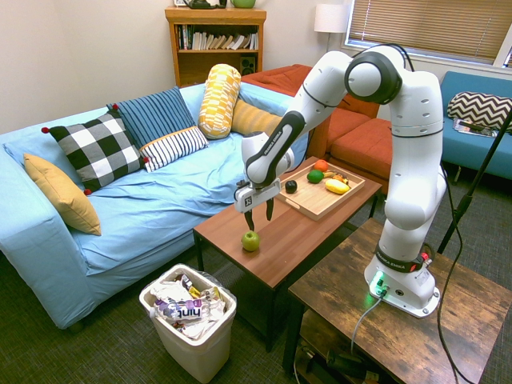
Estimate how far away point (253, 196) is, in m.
1.093
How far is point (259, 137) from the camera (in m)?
1.004
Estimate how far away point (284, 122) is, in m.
0.841
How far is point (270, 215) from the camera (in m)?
1.196
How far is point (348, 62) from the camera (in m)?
0.751
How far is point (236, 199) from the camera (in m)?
1.069
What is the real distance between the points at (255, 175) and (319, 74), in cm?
32.3
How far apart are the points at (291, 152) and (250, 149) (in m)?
0.130
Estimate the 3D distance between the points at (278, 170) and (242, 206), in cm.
20.0
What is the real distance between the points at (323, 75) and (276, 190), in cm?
49.1
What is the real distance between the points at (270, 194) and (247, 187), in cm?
10.8
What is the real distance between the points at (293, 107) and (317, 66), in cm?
11.4
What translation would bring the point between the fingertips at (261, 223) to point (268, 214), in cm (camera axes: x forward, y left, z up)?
1.2, -2.7, 3.5
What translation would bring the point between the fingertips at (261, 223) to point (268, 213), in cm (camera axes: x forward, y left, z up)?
1.1, -2.7, 3.8
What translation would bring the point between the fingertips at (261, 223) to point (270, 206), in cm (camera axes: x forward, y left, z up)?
-0.4, -3.6, 6.3
